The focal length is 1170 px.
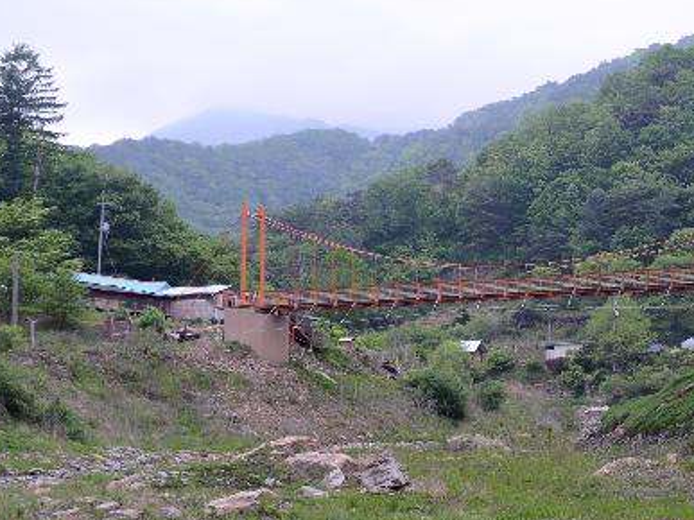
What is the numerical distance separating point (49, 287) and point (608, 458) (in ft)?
107

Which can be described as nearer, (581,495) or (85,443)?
(581,495)

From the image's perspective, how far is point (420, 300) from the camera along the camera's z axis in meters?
53.6

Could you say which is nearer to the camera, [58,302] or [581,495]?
[581,495]

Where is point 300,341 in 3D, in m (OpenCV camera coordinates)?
(-2.31, 4.18, 60.20)

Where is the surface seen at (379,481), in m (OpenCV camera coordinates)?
(0.66, 4.49, 23.60)

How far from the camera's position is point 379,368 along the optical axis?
65.6 m

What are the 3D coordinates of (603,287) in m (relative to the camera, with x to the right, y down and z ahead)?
(11.34, 1.21, 50.89)

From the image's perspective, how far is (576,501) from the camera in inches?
806

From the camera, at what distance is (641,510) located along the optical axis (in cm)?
1870

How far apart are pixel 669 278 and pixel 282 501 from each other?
107 ft

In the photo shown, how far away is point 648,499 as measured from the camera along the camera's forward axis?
20.9 m

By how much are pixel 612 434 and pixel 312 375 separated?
18218 millimetres

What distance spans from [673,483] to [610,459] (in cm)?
818

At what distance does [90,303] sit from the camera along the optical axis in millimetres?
65389

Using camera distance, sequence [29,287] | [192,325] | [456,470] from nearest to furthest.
[456,470], [29,287], [192,325]

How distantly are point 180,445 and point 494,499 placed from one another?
949 inches

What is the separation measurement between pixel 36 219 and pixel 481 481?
53.0 m

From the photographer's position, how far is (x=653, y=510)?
18588 millimetres

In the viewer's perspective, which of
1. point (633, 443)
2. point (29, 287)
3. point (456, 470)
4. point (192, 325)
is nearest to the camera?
point (456, 470)

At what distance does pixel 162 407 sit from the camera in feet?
156

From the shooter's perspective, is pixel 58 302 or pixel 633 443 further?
pixel 58 302

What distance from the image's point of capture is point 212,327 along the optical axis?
64339 millimetres
